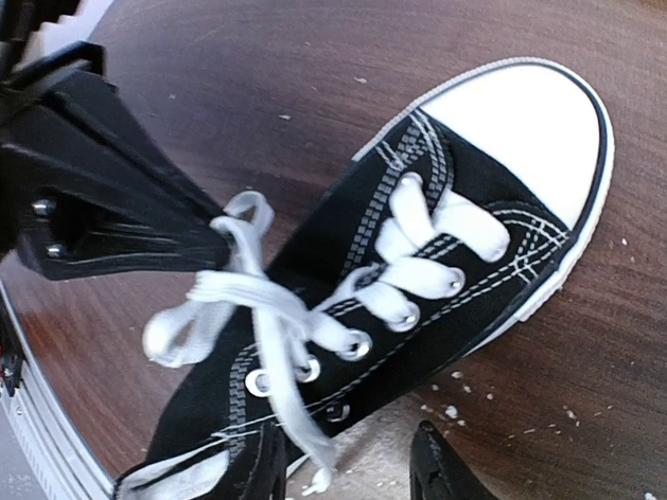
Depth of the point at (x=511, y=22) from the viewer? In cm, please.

about 15.0 centimetres

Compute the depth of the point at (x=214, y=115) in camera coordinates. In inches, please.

about 8.6 inches

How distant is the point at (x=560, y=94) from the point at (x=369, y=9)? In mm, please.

about 145 millimetres

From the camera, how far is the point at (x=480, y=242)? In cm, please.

about 9.3 centimetres

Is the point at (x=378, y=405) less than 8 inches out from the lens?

yes

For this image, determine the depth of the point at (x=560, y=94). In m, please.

about 0.097 metres

